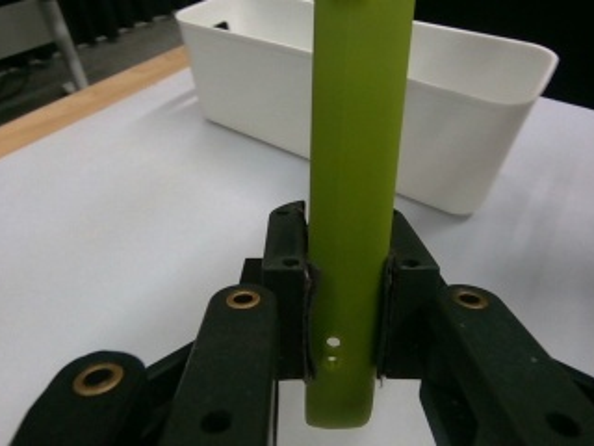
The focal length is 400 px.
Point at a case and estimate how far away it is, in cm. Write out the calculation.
Location: (357, 186)
Edges: (310, 211), (392, 215)
Size in the image = √((392 - 310)² + (215 - 211)²) = 82 px
Physical size ≈ 1.6 cm
Depth = focal length · physical size / size in the image = 400 · 1.6 / 82 = 7.8 cm
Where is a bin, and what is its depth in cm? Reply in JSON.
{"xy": [450, 131], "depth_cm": 24.7}
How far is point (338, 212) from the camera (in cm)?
7.8
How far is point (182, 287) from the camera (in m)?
0.250
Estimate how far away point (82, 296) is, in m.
0.245
